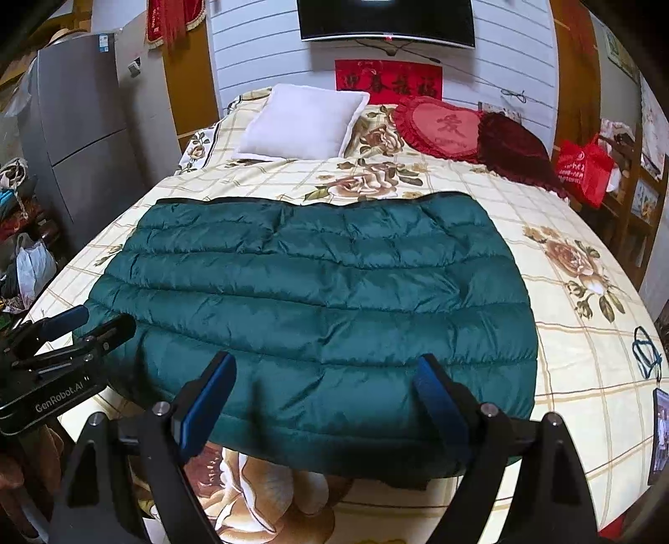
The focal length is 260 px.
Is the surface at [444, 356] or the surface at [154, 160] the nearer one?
the surface at [444, 356]
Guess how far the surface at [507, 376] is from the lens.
12.8 centimeters
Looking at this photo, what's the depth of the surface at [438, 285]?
18.5 centimeters
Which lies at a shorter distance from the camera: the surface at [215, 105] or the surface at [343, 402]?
the surface at [343, 402]
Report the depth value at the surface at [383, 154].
88.6 centimeters
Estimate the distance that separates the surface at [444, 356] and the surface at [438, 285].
6.1 centimeters
